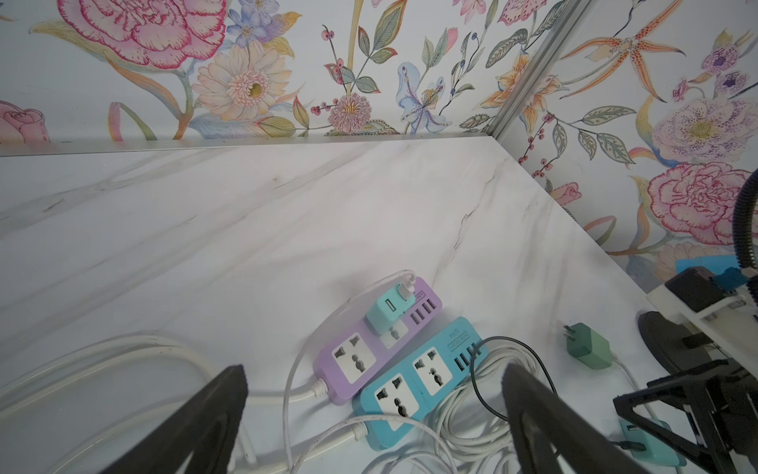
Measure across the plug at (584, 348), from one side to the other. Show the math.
Physical size ≈ 4.5 cm
Opposite edges: (578, 359), (596, 332)
Size in the image = sqrt((596 - 578)^2 + (359 - 332)^2) = 32 px
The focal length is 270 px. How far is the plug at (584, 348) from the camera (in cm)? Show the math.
Distance = focal length * physical size / size in the image = 270 * 4.5 / 32 = 38.0 cm
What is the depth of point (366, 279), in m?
0.347
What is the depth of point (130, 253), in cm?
28.1
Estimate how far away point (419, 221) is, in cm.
44.2
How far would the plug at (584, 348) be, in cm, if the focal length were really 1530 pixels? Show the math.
Distance = focal length * physical size / size in the image = 1530 * 4.5 / 32 = 215.2 cm
